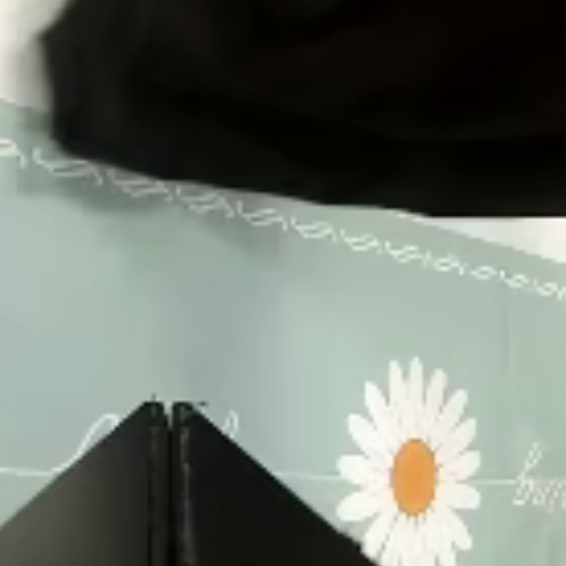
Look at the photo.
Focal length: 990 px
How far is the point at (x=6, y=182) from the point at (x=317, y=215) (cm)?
16.7
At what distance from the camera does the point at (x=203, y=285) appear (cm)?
41.5
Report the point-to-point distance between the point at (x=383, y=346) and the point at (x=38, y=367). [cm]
20.0
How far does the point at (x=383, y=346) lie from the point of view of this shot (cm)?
49.9
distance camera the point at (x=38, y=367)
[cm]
35.5
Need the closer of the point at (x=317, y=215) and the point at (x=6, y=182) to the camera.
point at (x=6, y=182)
